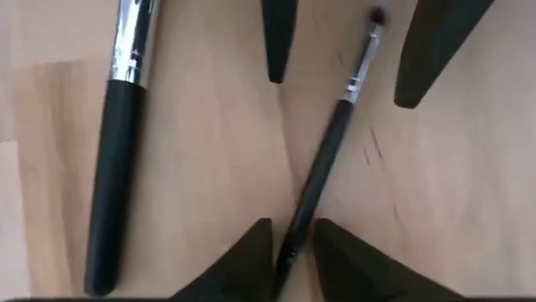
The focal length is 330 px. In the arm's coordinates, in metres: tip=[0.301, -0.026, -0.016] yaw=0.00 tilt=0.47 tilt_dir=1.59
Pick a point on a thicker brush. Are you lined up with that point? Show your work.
Thicker brush: pixel (119, 167)
Where the gripper would land: (296, 236)
Gap right in the image ≈ -0.052 m
Gap up in the image ≈ 0.021 m
Image right, in the arm's axes = (cos(yaw), sin(yaw)) = (cos(0.00), sin(0.00)) = (1.000, 0.000)
Image up, in the arm's axes = (-sin(yaw), cos(yaw)) = (0.000, 1.000)
Move = gap right × image right + gap up × image up = -0.052 × (1.000, 0.000) + 0.021 × (0.000, 1.000) = (-0.052, 0.021) m
New position = tip + move = (0.301, -0.026) + (-0.052, 0.021) = (0.249, -0.005) m
Distance to move = √((-0.052)² + 0.021²) = 0.056 m
Lined up (within 0.02 m)? 0.056 ≥ 0.02, so no
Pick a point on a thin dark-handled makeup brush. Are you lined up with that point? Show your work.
Thin dark-handled makeup brush: pixel (329, 146)
Where the gripper would land: (296, 236)
Gap right in the image ≈ 0.009 m
Gap up in the image ≈ 0.028 m
Image right, in the arm's axes = (cos(yaw), sin(yaw)) = (cos(0.00), sin(0.00)) = (1.000, 0.000)
Image up, in the arm's axes = (-sin(yaw), cos(yaw)) = (0.000, 1.000)
Move = gap right × image right + gap up × image up = 0.009 × (1.000, 0.000) + 0.028 × (0.000, 1.000) = (0.009, 0.028) m
New position = tip + move = (0.301, -0.026) + (0.009, 0.028) = (0.310, 0.002) m
Distance to move = √(0.009² + 0.028²) = 0.029 m
Lined up (within 0.02 m)? 0.029 ≥ 0.02, so no
